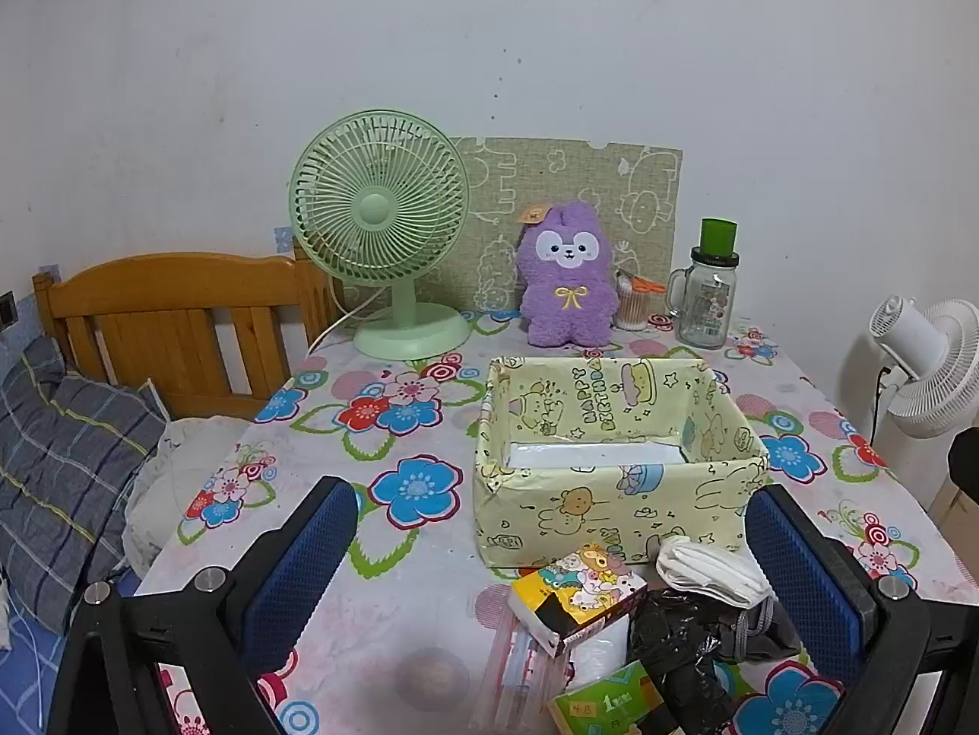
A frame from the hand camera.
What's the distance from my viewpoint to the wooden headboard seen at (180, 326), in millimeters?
Close to 720 mm.
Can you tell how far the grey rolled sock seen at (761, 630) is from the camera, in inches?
It's 8.6 in away.
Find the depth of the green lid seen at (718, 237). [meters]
Somewhere near 0.612 m.
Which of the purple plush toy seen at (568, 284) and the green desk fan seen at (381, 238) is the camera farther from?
The purple plush toy is farther.
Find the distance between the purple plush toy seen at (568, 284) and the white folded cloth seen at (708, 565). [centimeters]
Estimated: 46.0 cm.
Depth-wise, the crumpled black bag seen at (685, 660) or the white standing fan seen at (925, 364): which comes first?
The crumpled black bag is the nearer one.
